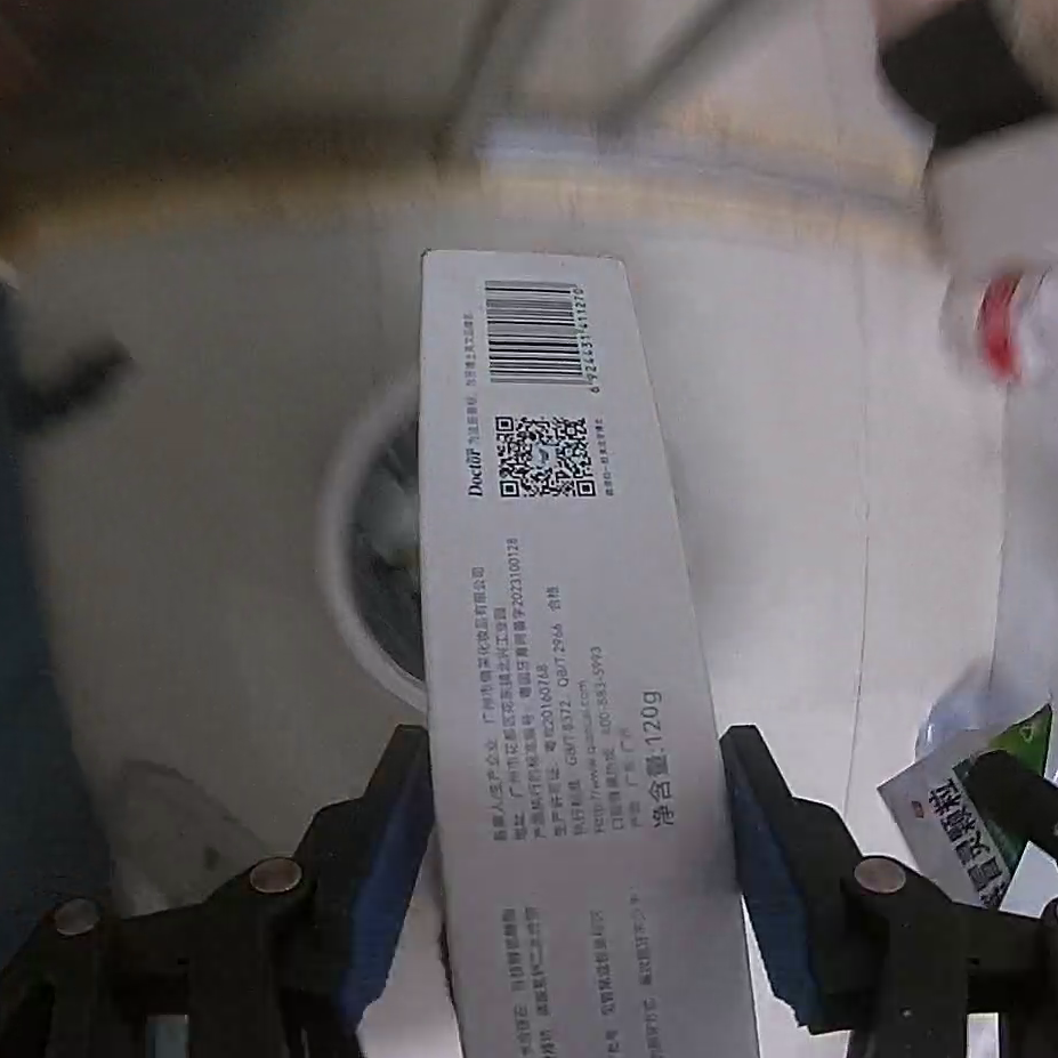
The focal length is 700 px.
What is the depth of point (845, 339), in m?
0.80
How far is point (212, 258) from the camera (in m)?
0.58
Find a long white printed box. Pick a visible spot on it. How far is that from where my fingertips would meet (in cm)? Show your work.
Where the fingertips would meet: at (574, 738), depth ≈ 13.1 cm
Long white printed box: at (597, 933), depth ≈ 9.3 cm
Forward = object depth - fingertip depth = 9.3 - 13.1 = -3.8 cm
Right of the fingertips ≈ 0.3 cm
Down from the fingertips ≈ 2.1 cm
Total distance = √(forward² + right² + down²) = √((-3.8)² + 0.3² + 2.1²) = 4.4 cm
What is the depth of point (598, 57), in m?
0.53
